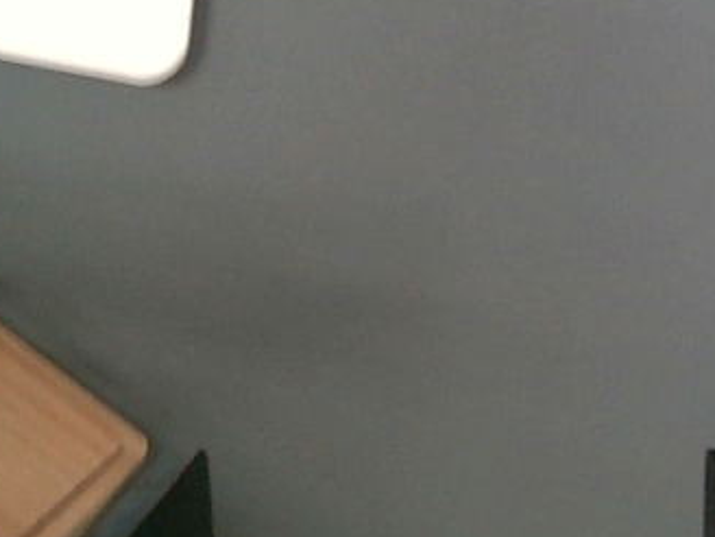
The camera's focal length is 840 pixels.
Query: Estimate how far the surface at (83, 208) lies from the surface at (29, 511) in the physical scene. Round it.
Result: 21 centimeters
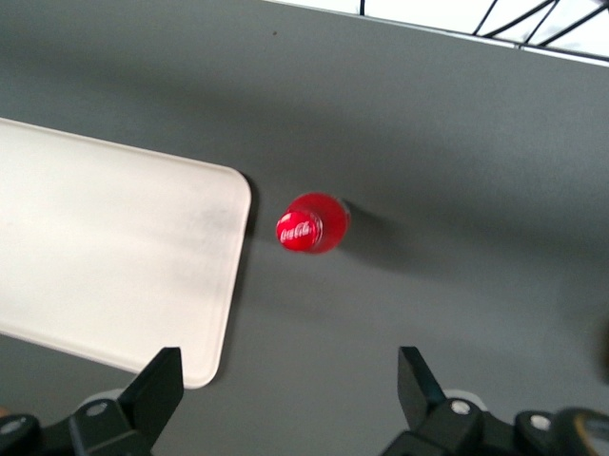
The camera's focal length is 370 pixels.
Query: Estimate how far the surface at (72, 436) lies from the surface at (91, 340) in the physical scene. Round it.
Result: 44 centimeters
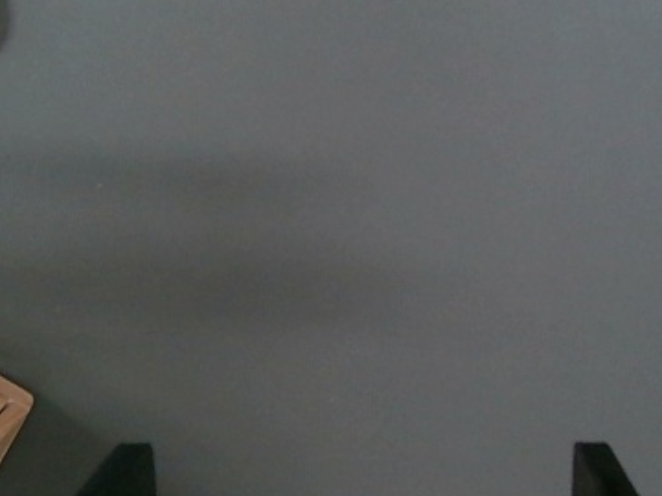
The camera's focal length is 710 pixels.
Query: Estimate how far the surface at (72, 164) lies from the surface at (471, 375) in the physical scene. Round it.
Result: 34 centimeters
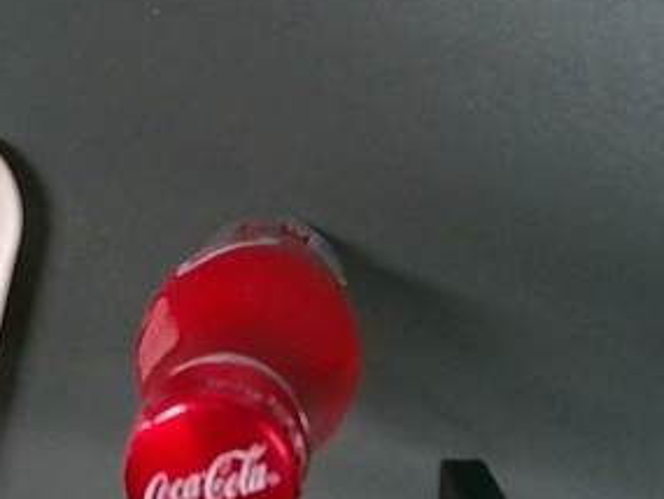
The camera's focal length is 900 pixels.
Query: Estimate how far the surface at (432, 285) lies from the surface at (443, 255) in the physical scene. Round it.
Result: 1 centimeter
